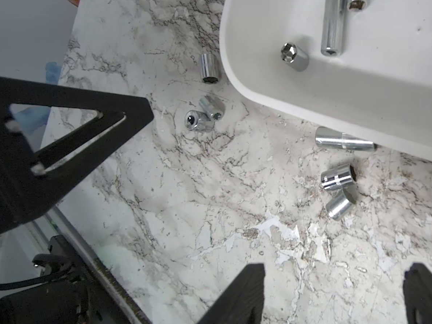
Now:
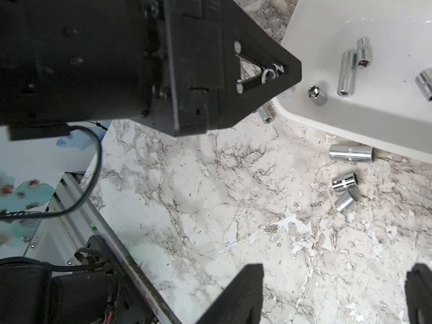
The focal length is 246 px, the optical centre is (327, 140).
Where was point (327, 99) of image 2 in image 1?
[308, 61]
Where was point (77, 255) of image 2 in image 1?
[37, 262]
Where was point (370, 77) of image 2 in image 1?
[368, 25]
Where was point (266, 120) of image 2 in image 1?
[232, 94]
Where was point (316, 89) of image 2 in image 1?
[293, 47]
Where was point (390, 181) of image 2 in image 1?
[400, 175]
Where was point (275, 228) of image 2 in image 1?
[255, 232]
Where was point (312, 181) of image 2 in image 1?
[297, 175]
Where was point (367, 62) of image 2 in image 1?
[362, 3]
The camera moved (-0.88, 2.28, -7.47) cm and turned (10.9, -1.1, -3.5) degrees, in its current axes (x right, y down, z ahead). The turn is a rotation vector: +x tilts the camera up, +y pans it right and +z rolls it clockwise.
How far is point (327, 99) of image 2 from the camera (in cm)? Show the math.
In image 1: (308, 61)
Lens distortion: small, but non-square pixels can throw off triangulation
Estimated depth: about 29.8 cm
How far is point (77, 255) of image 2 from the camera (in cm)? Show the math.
In image 1: (37, 262)
Lens distortion: small, but non-square pixels can throw off triangulation
Estimated depth: about 37.8 cm
